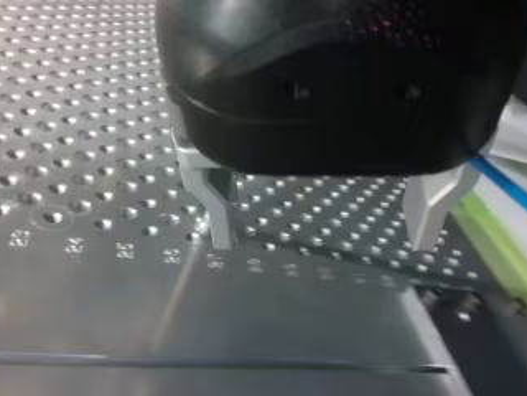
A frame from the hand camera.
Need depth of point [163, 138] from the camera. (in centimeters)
29.7cm
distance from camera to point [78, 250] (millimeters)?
207mm
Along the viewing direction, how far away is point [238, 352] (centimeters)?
19.5cm
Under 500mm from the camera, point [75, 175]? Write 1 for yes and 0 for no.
1
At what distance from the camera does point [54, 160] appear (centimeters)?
24.6cm
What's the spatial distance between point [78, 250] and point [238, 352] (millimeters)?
77mm
